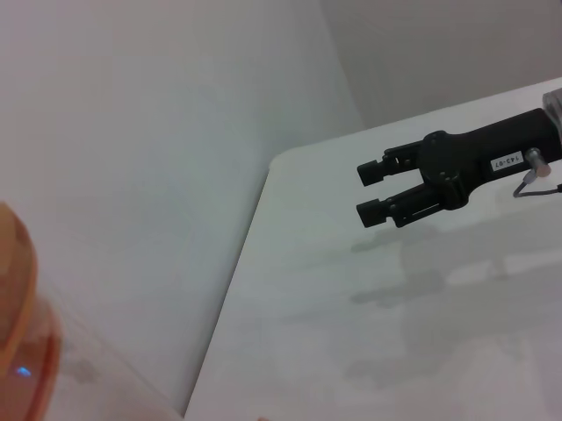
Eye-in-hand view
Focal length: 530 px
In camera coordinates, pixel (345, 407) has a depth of 30.5 centimeters.
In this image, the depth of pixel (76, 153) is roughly 31.2 centimeters.
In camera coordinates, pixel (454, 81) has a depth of 71.4 centimeters.
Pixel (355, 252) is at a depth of 39.4 centimeters.
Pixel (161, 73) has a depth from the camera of 40.1 centimeters.
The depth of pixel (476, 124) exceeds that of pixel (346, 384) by 12.4 centimeters.
